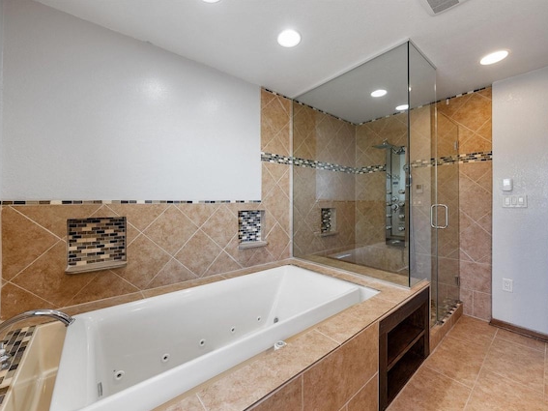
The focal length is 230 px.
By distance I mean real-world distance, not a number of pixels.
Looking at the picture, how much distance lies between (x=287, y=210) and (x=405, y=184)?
119cm

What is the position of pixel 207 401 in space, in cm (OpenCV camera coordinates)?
(-22, 64, 77)

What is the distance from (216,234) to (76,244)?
0.92 meters

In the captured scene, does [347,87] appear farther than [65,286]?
Yes

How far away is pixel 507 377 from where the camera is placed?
1.57 meters

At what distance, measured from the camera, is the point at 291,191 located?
261 cm

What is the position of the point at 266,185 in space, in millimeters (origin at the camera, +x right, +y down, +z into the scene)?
(-73, -209, 2399)

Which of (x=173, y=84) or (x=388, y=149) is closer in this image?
(x=173, y=84)

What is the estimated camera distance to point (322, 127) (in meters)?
2.66

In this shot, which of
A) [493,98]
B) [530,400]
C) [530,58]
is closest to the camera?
[530,400]

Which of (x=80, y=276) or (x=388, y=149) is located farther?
(x=388, y=149)

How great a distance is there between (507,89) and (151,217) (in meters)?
3.38

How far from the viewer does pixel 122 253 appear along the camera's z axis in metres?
1.66

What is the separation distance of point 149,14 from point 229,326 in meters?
2.16

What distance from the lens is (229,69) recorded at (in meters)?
2.06

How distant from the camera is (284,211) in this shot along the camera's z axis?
2.55 meters

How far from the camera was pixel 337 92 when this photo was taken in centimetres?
236

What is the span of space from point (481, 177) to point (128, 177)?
10.6 ft

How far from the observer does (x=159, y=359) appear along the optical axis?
57.4 inches

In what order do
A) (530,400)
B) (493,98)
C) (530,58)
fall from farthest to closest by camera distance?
(493,98) > (530,58) > (530,400)

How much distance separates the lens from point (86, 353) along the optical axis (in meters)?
1.09

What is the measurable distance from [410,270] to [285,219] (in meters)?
1.27

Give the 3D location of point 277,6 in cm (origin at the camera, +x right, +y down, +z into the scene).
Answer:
(3, -118, 139)
